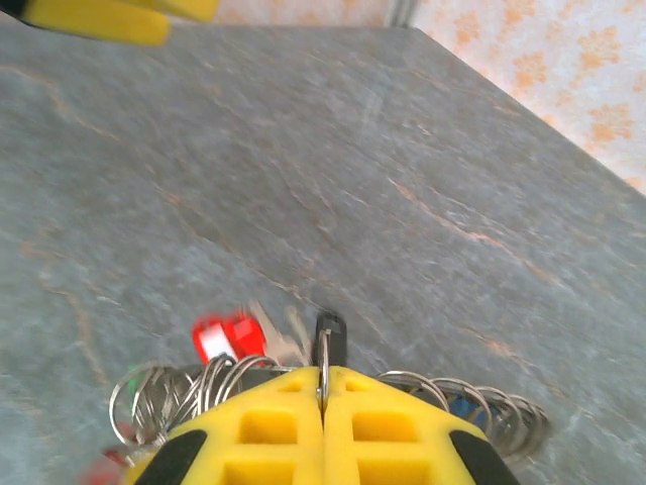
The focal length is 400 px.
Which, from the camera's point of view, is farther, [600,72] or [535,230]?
[600,72]

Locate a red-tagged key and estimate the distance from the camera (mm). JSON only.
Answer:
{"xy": [226, 336], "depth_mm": 239}

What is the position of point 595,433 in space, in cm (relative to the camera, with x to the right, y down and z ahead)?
(17.2, 12.5, 25.1)

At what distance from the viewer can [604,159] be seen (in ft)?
1.674

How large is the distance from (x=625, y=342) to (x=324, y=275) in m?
0.244

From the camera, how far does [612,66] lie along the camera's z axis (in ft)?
1.604

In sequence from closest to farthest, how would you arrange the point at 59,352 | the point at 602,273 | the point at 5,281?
the point at 59,352
the point at 5,281
the point at 602,273

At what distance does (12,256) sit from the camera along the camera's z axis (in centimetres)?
25.2

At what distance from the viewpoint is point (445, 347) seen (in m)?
0.272

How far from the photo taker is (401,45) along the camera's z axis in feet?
2.102

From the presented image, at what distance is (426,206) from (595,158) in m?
0.304

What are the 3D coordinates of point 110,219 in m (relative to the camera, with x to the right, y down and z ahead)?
(-0.159, -0.014, 0.287)

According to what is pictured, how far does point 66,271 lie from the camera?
25.3 cm

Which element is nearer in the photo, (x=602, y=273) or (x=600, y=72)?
(x=602, y=273)

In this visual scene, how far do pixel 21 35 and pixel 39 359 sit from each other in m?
0.402

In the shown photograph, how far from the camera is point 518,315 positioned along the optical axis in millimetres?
305

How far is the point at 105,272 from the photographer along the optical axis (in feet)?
0.846

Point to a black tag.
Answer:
(332, 326)

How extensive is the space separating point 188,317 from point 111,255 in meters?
0.073
